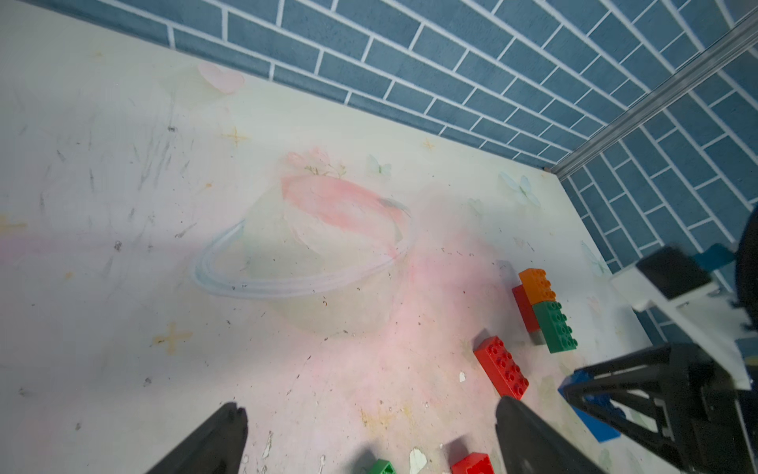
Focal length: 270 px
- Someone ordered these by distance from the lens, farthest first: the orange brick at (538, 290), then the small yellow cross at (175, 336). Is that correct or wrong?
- correct
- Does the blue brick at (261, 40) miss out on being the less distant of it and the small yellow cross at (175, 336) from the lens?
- yes
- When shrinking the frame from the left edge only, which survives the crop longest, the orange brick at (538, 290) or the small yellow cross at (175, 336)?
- the orange brick
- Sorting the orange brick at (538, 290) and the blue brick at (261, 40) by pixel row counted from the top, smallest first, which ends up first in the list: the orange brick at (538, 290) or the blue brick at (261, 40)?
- the blue brick
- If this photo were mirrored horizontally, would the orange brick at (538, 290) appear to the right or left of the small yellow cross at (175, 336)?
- left
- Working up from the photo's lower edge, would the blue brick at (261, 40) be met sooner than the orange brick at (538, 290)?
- no
